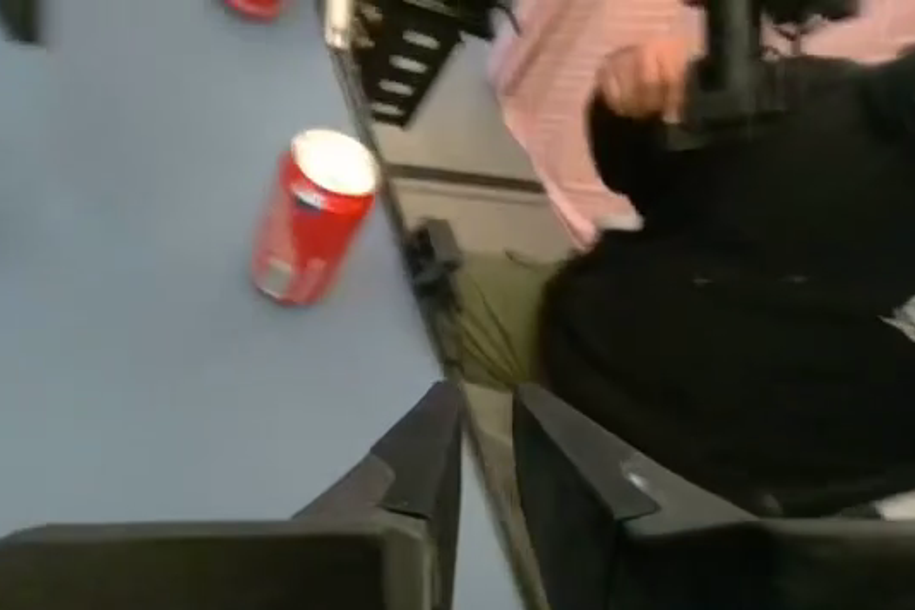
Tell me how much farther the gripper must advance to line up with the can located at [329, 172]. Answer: 10.5 in
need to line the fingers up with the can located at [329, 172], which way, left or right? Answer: Left
